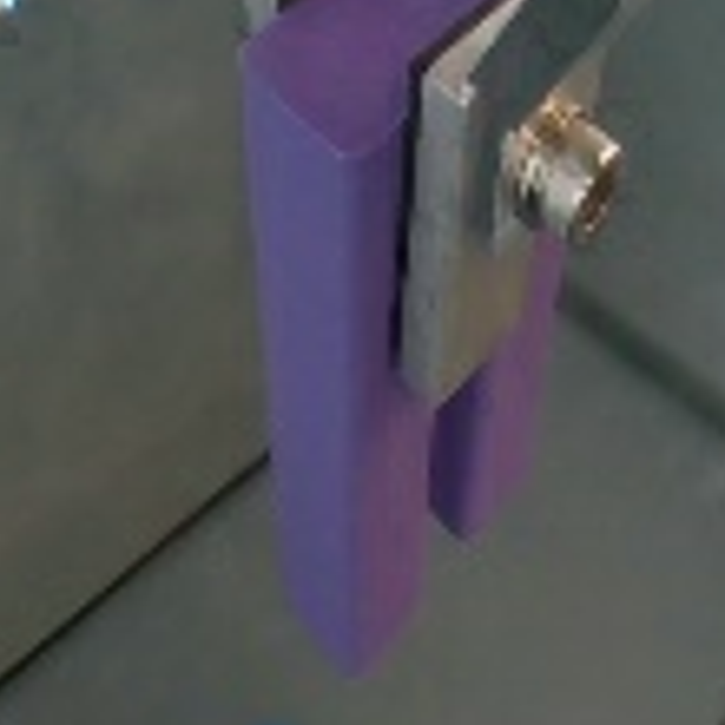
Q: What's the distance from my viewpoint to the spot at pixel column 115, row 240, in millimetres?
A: 512
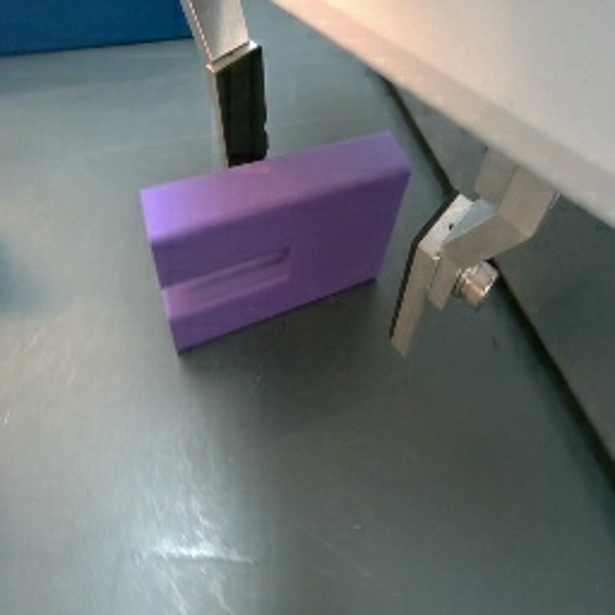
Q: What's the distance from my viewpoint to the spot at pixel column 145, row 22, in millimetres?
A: 258
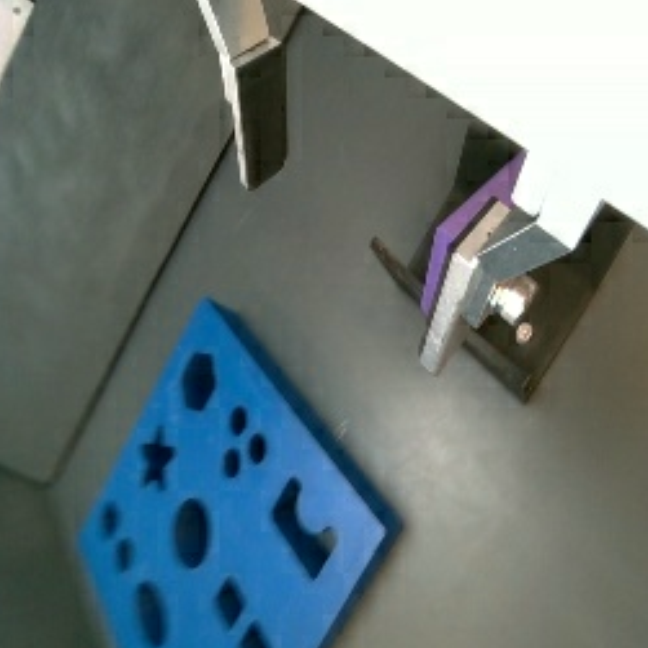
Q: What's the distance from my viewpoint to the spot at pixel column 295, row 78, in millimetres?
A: 445
